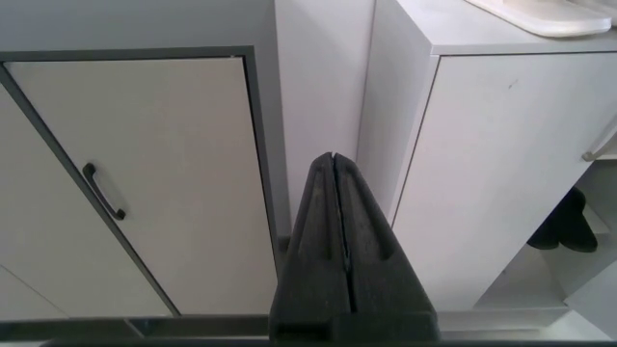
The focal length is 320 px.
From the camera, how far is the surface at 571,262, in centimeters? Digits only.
81.3
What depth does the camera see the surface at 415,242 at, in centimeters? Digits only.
60.2
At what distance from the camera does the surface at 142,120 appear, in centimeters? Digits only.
38.2
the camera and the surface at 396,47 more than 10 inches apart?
yes
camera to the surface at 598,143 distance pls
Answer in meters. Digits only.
0.440
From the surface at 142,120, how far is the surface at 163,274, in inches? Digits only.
15.4
